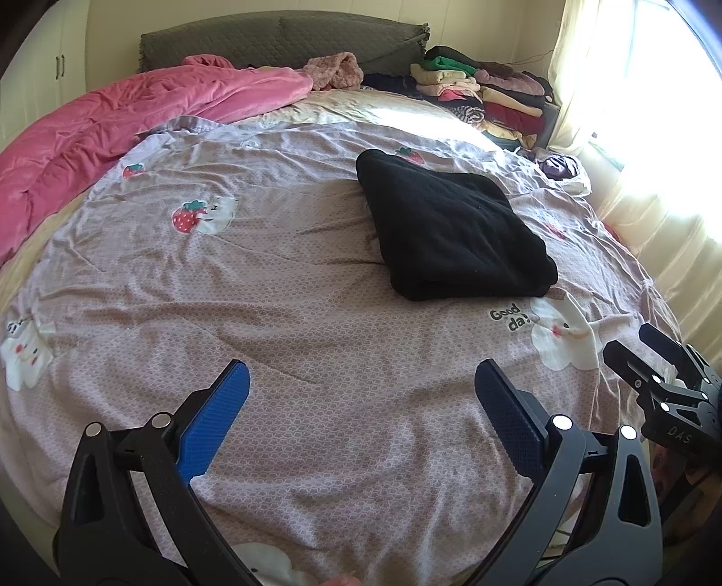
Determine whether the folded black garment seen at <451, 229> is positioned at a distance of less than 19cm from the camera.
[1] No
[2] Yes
[1] No
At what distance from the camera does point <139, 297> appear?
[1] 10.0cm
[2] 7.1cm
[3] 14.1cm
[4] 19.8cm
[4] 19.8cm
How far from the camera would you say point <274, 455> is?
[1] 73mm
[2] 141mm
[2] 141mm
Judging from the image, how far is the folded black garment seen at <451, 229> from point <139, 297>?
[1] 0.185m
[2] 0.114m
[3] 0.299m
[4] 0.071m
[3] 0.299m
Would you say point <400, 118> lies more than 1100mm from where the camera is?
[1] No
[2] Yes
[1] No
